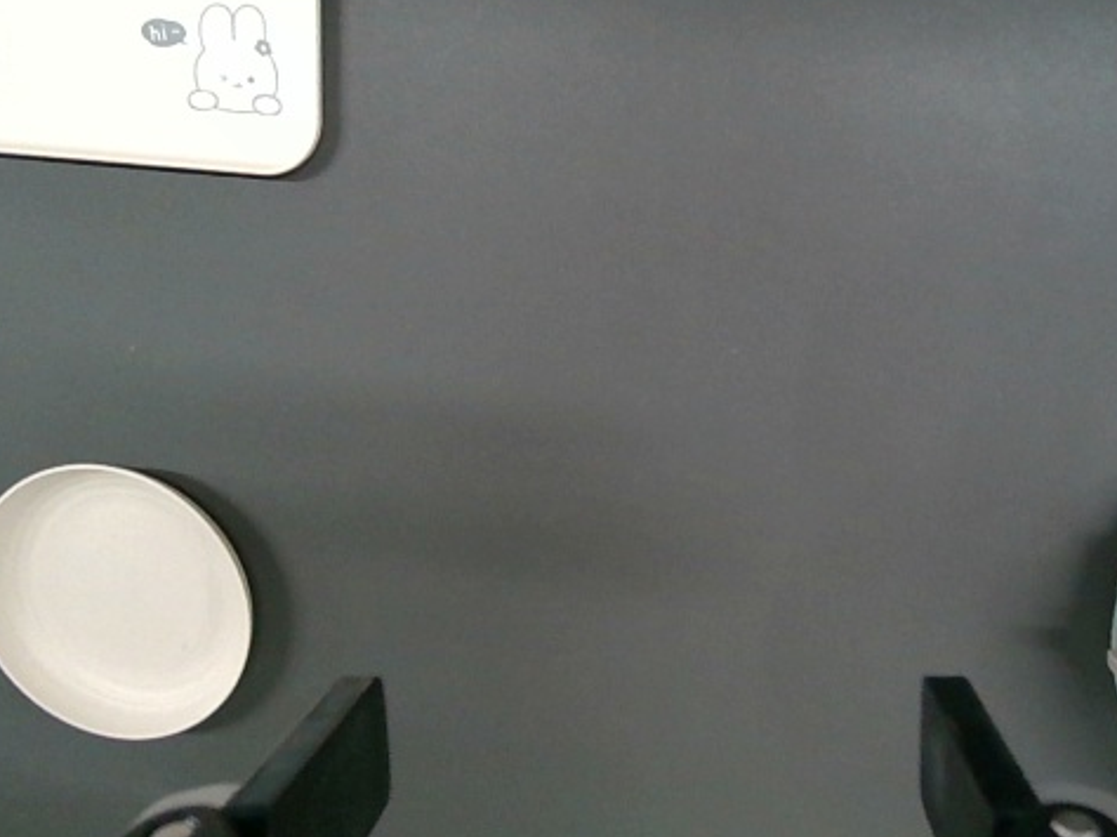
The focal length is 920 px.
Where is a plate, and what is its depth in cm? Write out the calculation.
Pixel: (111, 595)
Edges: (5, 494), (216, 706)
Apparent size = √((216 - 5)² + (706 - 494)²) = 299 px
Real size ≈ 20.0 cm
Distance from the camera = focal length · real size / apparent size = 920 · 20.0 / 299 = 61.5 cm
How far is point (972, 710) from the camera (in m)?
0.135
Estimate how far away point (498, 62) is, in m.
0.532
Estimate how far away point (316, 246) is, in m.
0.566
